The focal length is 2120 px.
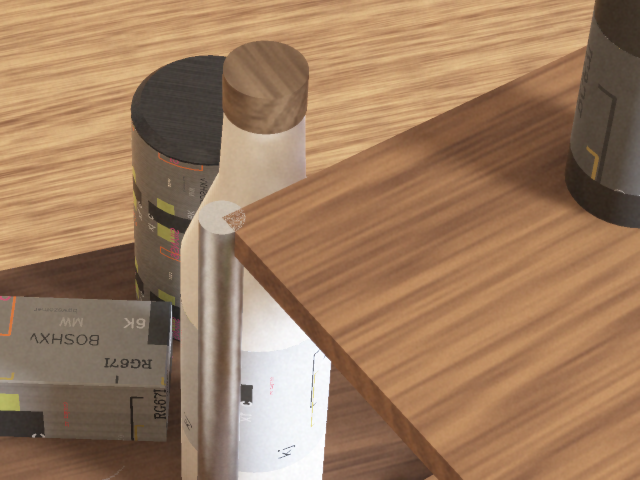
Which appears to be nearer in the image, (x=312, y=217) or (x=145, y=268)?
(x=312, y=217)

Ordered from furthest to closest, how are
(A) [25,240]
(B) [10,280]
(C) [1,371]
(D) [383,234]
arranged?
1. (A) [25,240]
2. (B) [10,280]
3. (C) [1,371]
4. (D) [383,234]

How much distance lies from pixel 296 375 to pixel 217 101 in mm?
133

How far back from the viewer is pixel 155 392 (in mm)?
888

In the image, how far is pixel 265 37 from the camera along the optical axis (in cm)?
242.2

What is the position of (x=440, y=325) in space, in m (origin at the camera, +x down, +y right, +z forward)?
(0.027, 0.038, 0.660)

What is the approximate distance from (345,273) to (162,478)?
0.255 m

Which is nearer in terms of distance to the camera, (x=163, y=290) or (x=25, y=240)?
(x=163, y=290)

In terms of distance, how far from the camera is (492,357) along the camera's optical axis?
0.652 metres

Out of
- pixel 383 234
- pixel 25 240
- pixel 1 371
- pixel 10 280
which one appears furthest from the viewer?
pixel 25 240

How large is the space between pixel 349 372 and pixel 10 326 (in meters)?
0.286

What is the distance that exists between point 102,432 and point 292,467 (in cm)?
9.6

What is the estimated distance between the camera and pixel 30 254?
7.134ft

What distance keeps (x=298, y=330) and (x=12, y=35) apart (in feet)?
5.460

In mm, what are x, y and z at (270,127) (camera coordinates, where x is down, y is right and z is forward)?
(-39, -17, 736)

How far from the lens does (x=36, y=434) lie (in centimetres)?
90.9

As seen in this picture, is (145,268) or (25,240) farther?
(25,240)

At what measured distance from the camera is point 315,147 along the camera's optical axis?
90.60 inches

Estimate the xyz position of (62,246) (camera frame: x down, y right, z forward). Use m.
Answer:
(0.007, -0.265, 2.184)

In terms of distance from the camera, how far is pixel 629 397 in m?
0.644

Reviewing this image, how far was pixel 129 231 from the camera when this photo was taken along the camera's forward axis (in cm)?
220.3

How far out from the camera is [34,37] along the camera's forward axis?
7.887 feet

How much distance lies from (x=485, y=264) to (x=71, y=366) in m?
0.267
